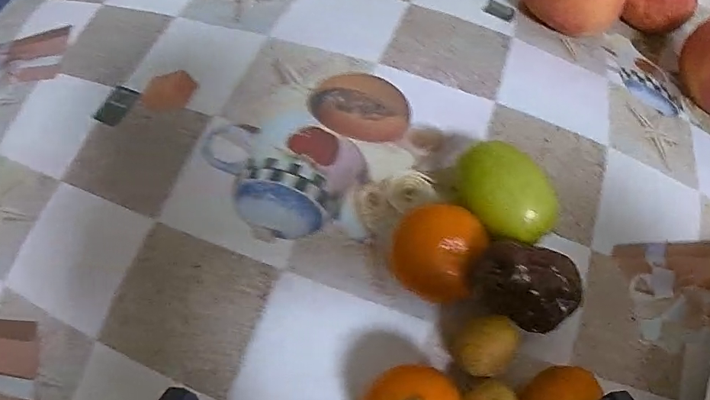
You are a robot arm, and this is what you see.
Query: To push the dark brown wrinkled fruit at x=527, y=283 off the farther of the photo's left and right edges, which side of it do I poke, left or right?
Result: right
Query: Which side edge of the image is the dark brown wrinkled fruit at x=527, y=283 not close to, left or right?
Result: left
